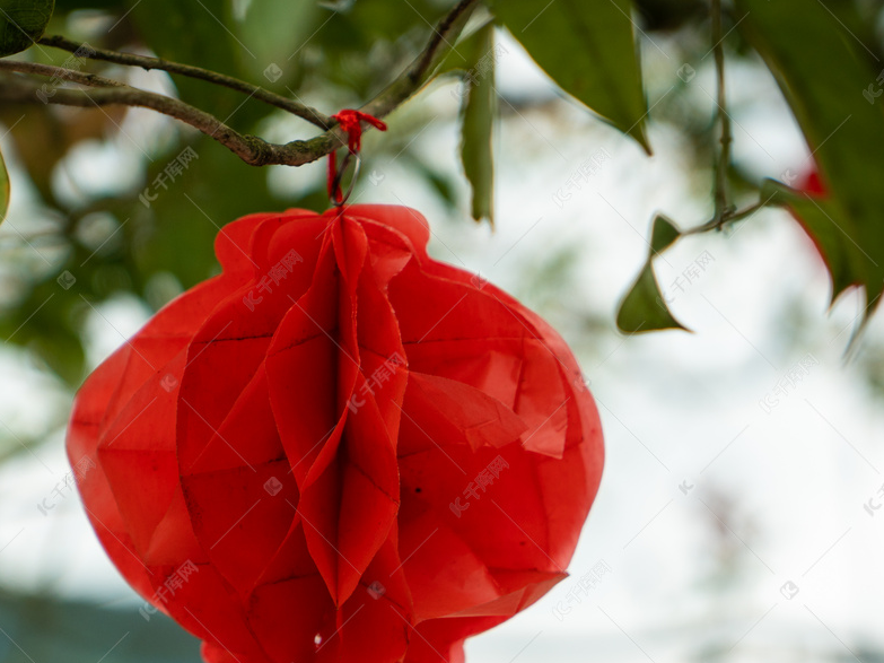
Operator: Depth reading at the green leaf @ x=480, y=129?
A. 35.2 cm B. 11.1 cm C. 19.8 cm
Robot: A. 35.2 cm
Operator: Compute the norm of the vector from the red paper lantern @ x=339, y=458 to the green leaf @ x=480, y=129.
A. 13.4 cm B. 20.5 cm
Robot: A. 13.4 cm
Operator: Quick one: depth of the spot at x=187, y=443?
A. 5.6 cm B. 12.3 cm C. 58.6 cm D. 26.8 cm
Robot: D. 26.8 cm
